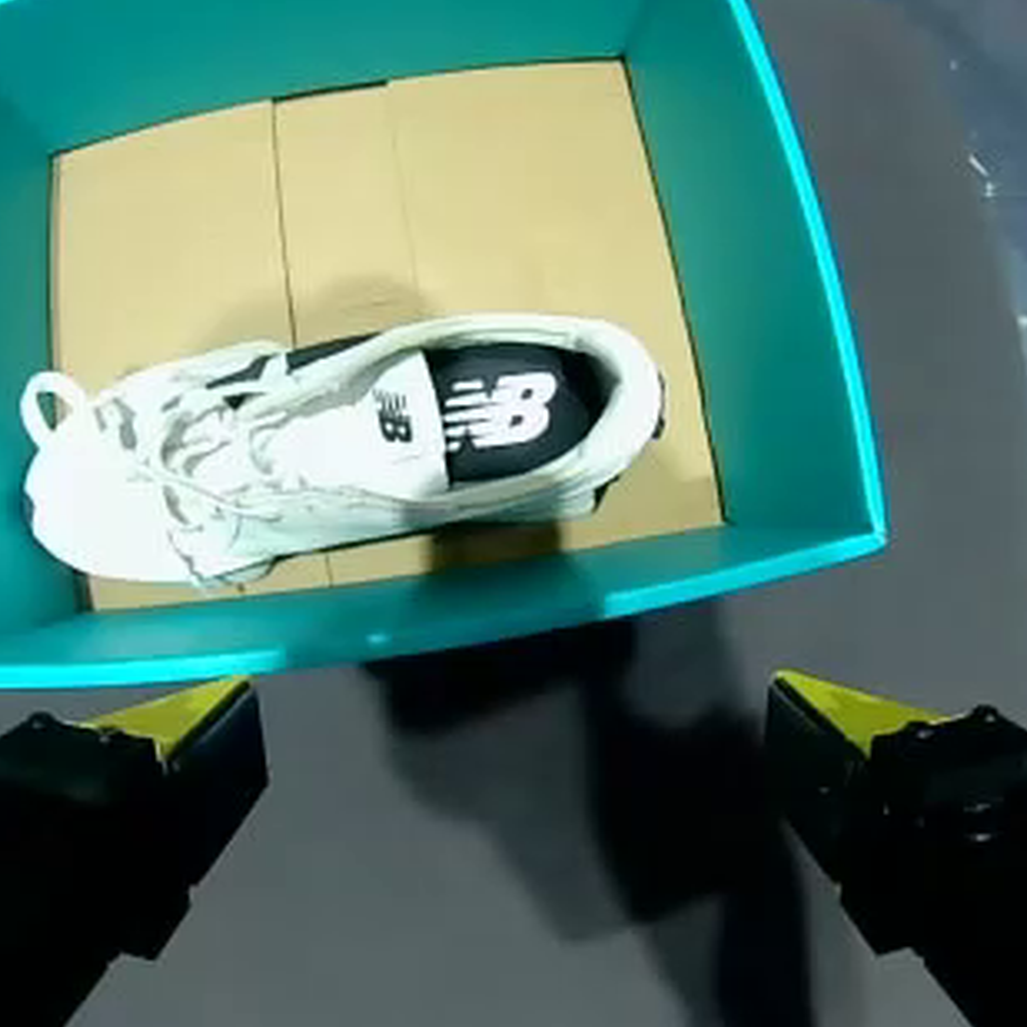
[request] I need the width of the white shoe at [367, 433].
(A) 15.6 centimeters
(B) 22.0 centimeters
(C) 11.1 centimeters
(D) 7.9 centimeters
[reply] D
